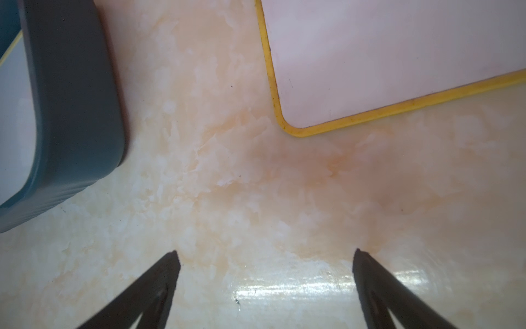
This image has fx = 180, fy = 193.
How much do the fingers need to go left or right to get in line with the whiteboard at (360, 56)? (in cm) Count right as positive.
+6.5

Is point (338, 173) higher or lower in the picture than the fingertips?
higher

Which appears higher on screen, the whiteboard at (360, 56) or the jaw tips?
the whiteboard at (360, 56)

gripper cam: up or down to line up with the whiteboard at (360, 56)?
up

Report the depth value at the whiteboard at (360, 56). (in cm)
12.5

